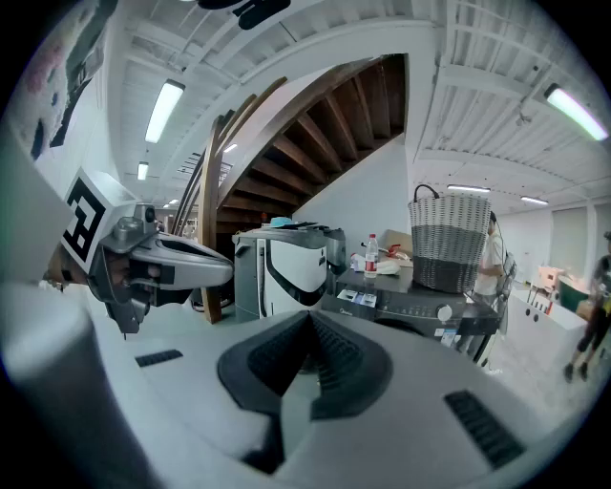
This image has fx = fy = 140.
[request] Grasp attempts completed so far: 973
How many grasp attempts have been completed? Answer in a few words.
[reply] 973 grasp attempts
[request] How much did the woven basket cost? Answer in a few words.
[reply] Can't tell from the photo.
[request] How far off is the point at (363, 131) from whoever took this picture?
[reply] It's 4.5 feet away.
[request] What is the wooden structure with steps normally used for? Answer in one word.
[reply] Climbing
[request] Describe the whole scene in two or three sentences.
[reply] This is a wide fisheye view of a bright indoor space with a white ceiling, long lights and a brown wooden staircase. Grey robotic gripper parts fill the foreground, with a black-and-white square marker on the left. Behind them is a dark surface holding a woven basket, a clear bottle and other clutter, and a person is partly visible at the far right.
